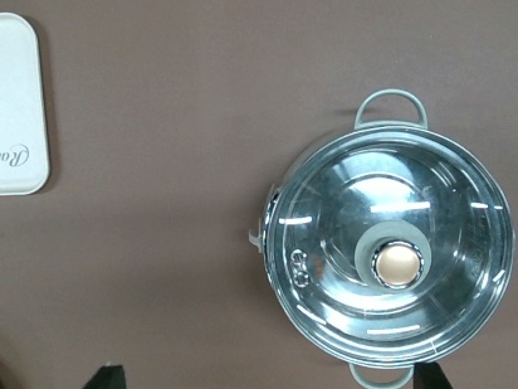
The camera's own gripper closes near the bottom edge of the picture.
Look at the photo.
1. Is the target, the pot at pixel (384, 237), left or right of where the fingers are?
a) right b) left
a) right
2. Is the gripper going to be short of the pot at pixel (384, 237) even after moving 180 millimetres in the direction it points?
a) No b) Yes
b) Yes
